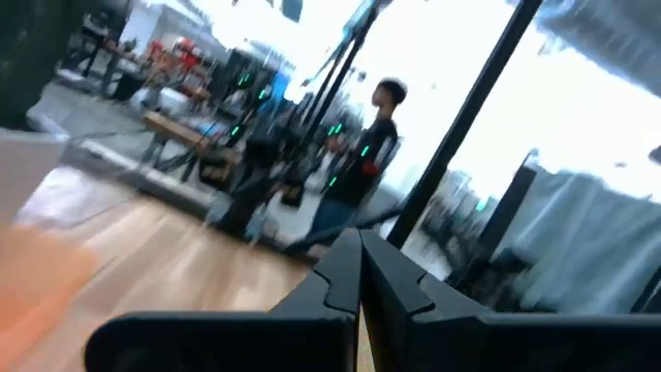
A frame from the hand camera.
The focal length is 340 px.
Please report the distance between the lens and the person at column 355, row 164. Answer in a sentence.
The range from the camera to the person at column 355, row 164 is 89.6 inches.

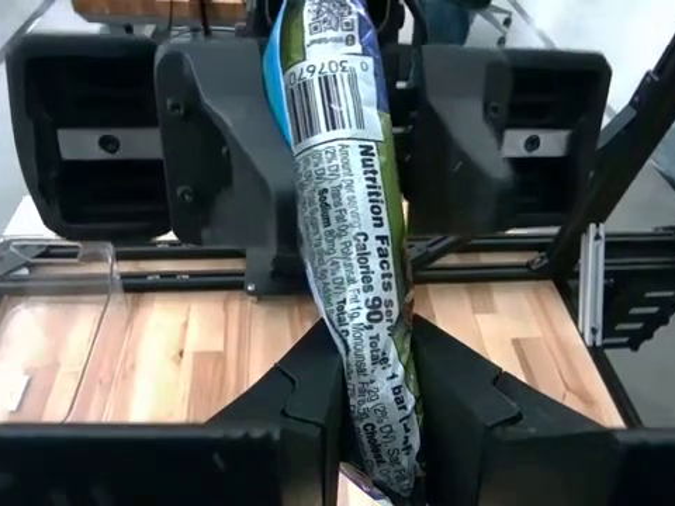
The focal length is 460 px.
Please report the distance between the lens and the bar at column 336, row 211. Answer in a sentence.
The range from the camera to the bar at column 336, row 211 is 3.2 inches.

